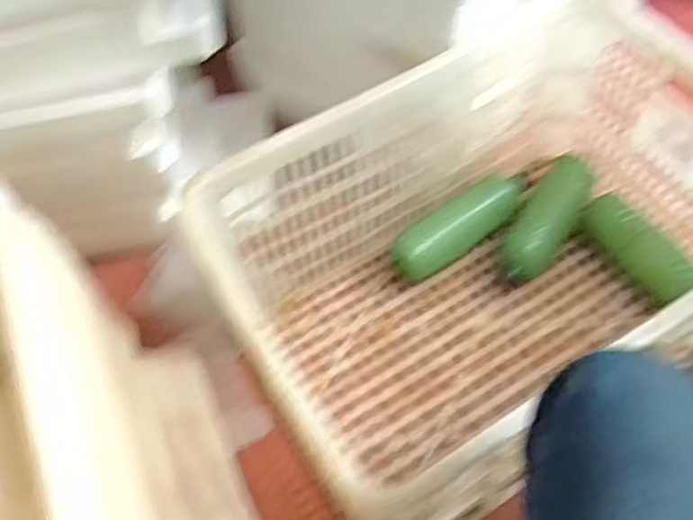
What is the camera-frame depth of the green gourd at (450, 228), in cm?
103.7
